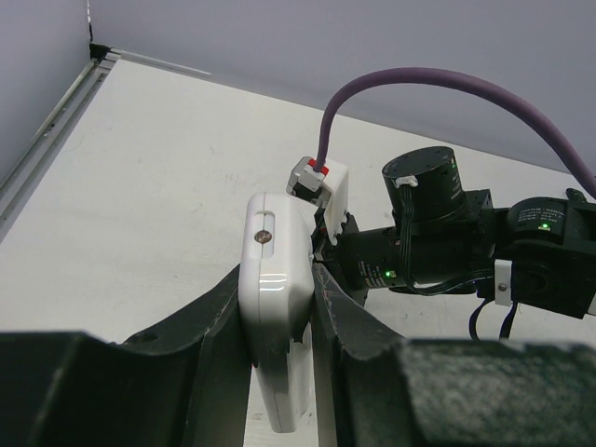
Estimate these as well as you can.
the point at (452, 285) vs the point at (497, 47) farther:
the point at (497, 47)
est. distance the point at (417, 252) to the point at (524, 60):
24.3 inches
the point at (527, 53) depth from viewpoint:
26.6 inches
the point at (524, 60) depth value:
27.1 inches
the point at (417, 252) distance from lens:
11.6 inches
est. distance the point at (458, 312) to the point at (527, 53):
20.4 inches
camera depth of the point at (458, 312):
19.7 inches
